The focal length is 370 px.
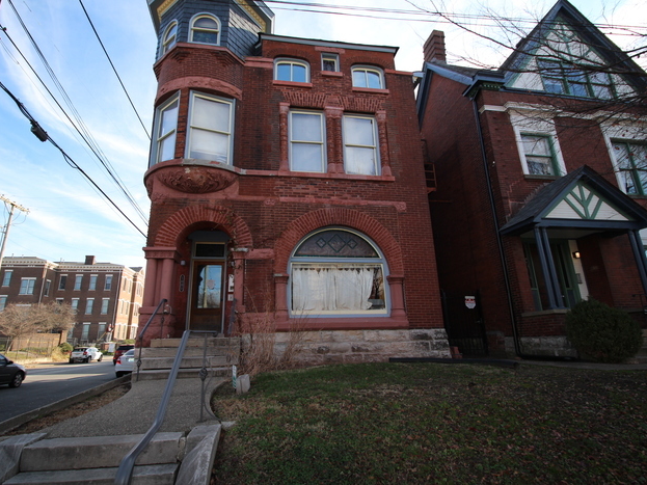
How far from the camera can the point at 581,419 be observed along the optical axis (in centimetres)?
437

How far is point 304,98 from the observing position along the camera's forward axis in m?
11.0

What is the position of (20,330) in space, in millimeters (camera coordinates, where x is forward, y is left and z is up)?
(32478, 27620, -8026)

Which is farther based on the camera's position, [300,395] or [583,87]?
[583,87]

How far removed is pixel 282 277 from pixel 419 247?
3.89m

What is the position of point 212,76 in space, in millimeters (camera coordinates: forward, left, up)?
(10173, 3118, 4646)

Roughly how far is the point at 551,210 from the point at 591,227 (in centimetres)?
147

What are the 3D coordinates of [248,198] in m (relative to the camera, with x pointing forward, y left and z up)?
(9.70, 2.00, 1.16)

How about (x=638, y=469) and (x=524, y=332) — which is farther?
(x=524, y=332)

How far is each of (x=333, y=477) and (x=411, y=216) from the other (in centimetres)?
823

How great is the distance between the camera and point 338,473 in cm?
326

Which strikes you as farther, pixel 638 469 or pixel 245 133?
pixel 245 133

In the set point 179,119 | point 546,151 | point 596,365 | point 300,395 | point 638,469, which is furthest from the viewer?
point 546,151

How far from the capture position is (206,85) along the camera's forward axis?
9.99m

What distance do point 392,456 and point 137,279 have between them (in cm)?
5964

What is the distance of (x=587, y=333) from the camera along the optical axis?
829 centimetres

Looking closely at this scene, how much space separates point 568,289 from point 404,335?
633 centimetres

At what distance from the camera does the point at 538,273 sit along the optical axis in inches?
462

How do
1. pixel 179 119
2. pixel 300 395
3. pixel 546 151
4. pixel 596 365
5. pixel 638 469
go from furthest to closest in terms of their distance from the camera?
pixel 546 151 → pixel 179 119 → pixel 596 365 → pixel 300 395 → pixel 638 469

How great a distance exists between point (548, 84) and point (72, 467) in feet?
51.7

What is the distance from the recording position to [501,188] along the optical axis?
11583 mm

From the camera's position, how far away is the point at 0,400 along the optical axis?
34.4ft

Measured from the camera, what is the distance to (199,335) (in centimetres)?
922
